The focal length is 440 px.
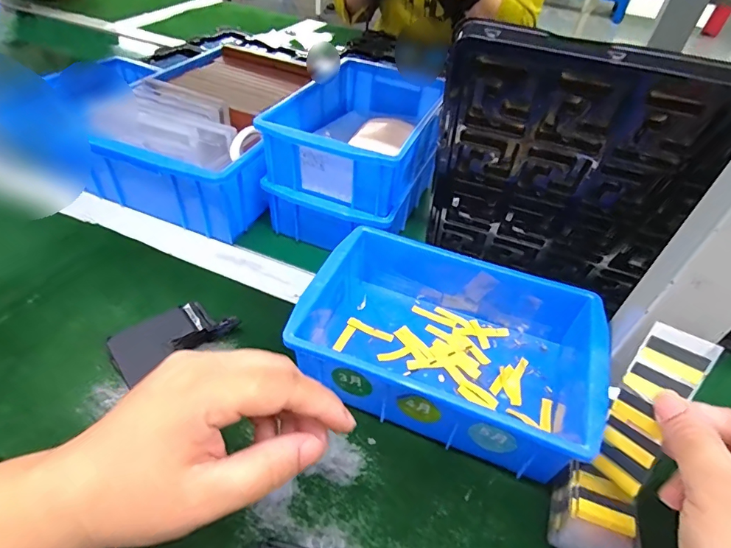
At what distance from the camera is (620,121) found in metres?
0.252

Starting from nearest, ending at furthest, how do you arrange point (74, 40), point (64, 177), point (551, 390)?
point (551, 390)
point (64, 177)
point (74, 40)

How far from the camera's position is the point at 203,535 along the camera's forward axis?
0.253 metres

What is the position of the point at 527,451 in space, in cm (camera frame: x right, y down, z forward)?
(9.5, 10.4, 25.7)

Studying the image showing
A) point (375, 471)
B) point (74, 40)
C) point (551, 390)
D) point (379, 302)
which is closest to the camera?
point (375, 471)

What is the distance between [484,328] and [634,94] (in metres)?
0.197

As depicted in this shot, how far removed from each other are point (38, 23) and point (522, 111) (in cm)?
108.4

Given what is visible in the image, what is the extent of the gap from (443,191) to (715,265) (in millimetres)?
189

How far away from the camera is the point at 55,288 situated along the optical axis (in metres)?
0.374

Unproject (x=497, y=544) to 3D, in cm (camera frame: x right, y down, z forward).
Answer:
(7.8, 16.0, 25.9)

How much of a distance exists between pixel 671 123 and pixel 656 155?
21 mm

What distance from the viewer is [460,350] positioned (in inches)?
13.56

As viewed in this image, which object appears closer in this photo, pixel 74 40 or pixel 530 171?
pixel 530 171

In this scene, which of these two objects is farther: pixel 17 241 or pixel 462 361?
pixel 17 241

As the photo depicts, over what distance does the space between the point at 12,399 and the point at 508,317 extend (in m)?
0.373

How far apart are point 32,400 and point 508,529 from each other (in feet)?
1.090

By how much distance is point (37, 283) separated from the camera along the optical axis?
0.376 metres

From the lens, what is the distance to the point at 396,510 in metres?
0.267

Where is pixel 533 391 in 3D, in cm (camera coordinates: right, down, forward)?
(12.3, 8.7, 32.2)

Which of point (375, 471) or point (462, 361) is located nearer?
point (375, 471)

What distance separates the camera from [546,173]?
0.304m

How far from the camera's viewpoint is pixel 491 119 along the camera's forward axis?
0.284m

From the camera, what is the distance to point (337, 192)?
390 millimetres
